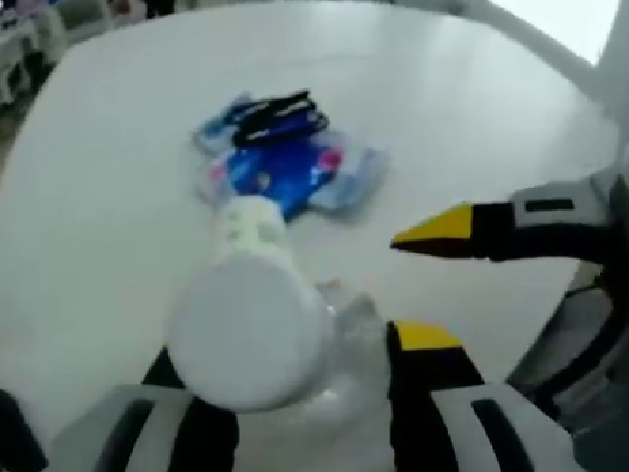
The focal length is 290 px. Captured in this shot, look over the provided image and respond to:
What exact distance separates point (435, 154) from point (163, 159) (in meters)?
0.35

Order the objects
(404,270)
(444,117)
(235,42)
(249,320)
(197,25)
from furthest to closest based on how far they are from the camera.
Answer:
(197,25) → (235,42) → (444,117) → (404,270) → (249,320)

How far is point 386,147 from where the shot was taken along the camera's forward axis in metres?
0.35

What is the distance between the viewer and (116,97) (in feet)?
1.21

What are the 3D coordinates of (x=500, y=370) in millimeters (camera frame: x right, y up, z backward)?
(169, -129, -204)

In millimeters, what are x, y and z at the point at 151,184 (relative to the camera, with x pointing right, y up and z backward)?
(-179, 53, -277)

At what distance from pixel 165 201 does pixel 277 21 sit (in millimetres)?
670

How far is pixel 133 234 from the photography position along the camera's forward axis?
0.24m

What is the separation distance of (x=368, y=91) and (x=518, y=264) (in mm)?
351

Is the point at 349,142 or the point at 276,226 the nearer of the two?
the point at 276,226

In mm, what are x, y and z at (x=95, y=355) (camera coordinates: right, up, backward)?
(-178, -106, -173)

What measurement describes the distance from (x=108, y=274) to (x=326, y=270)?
202 millimetres

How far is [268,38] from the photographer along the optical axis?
1.776ft

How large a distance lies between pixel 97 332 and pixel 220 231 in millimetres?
147

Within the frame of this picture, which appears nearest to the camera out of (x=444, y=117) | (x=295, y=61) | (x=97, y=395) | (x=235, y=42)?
(x=97, y=395)

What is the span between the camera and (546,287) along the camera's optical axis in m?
0.26

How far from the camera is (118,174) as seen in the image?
0.913ft

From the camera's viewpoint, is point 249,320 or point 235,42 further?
point 235,42

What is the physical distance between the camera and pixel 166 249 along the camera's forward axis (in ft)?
0.78

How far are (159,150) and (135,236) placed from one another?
0.13m

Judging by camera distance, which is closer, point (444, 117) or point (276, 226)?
point (276, 226)

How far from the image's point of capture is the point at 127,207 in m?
0.26

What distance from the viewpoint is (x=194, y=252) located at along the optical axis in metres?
0.24
